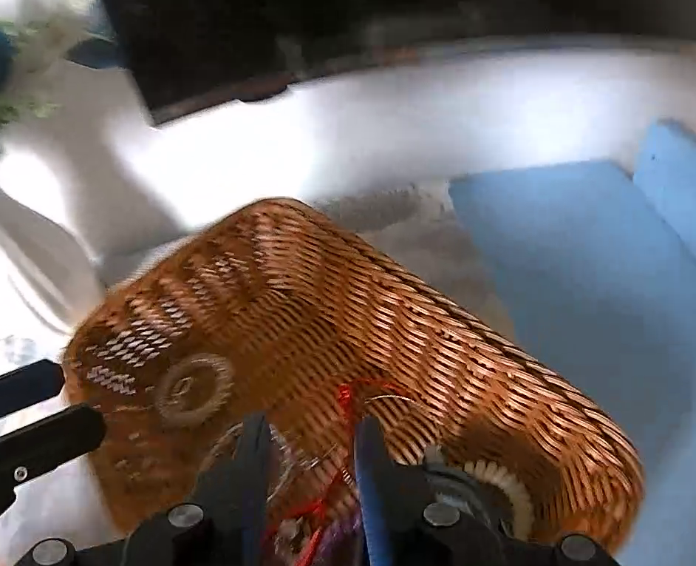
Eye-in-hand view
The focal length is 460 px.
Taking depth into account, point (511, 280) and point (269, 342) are 172 millimeters apart.
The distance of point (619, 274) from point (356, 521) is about 252 millimeters.
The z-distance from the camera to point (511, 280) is 307 millimeters.
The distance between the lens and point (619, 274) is 295 millimeters.
